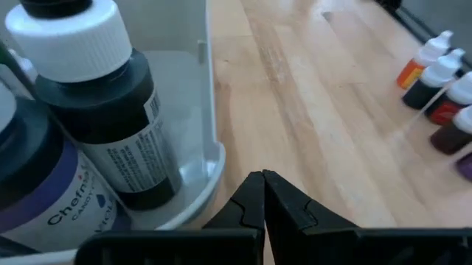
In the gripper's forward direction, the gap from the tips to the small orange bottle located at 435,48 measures 9.9 cm.
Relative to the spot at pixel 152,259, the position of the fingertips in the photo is higher.
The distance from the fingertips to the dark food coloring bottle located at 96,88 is 7.3 cm.
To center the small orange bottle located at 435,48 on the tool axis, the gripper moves 14.3 cm right and 5.6 cm up.
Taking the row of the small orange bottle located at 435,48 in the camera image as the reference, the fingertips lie below it.
